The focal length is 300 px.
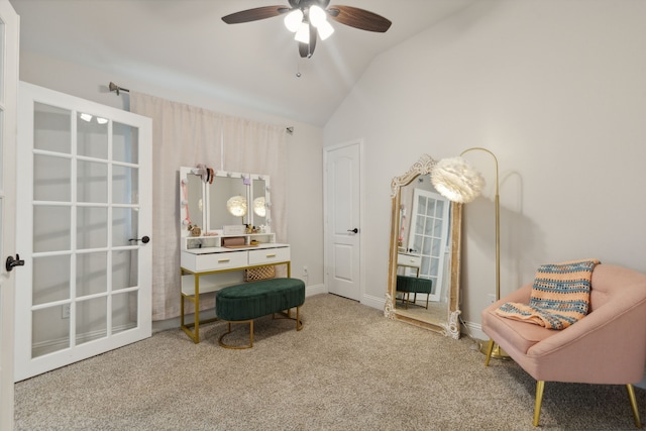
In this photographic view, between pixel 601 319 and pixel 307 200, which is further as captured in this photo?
pixel 307 200

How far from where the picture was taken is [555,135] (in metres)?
2.29

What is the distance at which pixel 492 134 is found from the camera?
2.64m

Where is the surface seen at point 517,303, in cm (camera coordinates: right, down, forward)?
(140, 63, 213)

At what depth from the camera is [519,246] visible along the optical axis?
2.48 m

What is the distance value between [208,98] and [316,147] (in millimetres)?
1582

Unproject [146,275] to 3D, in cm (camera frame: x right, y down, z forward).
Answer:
(-160, 54, 269)

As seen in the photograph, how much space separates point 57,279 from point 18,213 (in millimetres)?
542

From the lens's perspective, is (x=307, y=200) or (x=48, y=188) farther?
(x=307, y=200)

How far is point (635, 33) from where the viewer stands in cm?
196

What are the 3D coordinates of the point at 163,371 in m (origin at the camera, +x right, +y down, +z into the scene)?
(-1.16, 1.14, 2.15)

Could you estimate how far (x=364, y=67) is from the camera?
370 centimetres

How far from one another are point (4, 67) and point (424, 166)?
9.85 ft

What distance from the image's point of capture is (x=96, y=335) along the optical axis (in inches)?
95.6

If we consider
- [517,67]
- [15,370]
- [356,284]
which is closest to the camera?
[15,370]

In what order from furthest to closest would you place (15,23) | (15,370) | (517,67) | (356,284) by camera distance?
1. (356,284)
2. (517,67)
3. (15,370)
4. (15,23)

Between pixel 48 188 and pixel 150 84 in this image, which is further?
pixel 150 84

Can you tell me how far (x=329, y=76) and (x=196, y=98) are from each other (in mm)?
1575

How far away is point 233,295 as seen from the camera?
2562 millimetres

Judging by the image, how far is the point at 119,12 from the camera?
90.6 inches

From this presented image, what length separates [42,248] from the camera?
2188 mm

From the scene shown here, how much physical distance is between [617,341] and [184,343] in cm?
303

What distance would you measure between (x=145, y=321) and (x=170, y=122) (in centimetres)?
192
